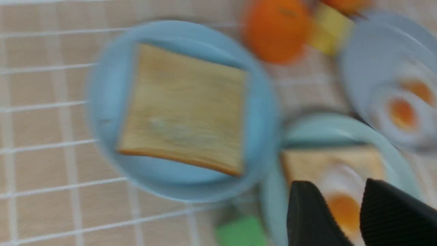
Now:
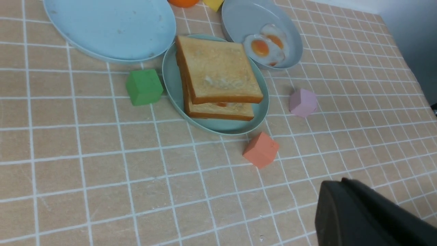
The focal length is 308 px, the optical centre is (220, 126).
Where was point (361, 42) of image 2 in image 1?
out of view
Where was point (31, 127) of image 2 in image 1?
out of view
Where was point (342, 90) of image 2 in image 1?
out of view
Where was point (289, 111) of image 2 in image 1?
out of view
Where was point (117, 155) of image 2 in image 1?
out of view
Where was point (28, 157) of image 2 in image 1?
out of view
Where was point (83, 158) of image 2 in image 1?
out of view
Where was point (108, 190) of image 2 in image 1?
out of view
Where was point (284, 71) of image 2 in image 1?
[433, 143]
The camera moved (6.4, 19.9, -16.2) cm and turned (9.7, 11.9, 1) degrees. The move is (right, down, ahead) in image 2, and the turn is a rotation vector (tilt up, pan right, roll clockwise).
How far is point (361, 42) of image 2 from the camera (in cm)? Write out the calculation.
In image 1: out of view, so can't triangulate
Depth ≈ 80.8 cm
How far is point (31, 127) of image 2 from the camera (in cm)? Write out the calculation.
In image 1: out of view, so can't triangulate
Depth ≈ 35.4 cm
